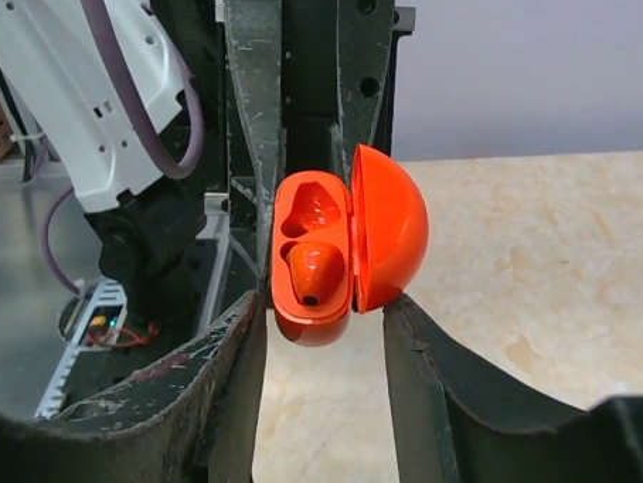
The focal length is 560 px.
**If I'm looking through this camera, how far away is the spot at pixel [436, 381]?**
Approximately 8.7 cm

**If I'm looking through this camera, how far away is the spot at pixel [411, 123]?**
Approximately 75.9 cm

**If I'm looking through this camera, how far away is the spot at pixel [173, 133]?**
Approximately 34.6 cm

**If I'm looking through this camera, how far away is the spot at pixel [272, 451]?**
Approximately 43.1 cm

**If I'm looking through this camera, how far away is the spot at pixel [12, 378]?**
Approximately 49.8 cm

**If I'm looking through this camera, how far away is the spot at pixel [3, 387]?**
Approximately 49.0 cm

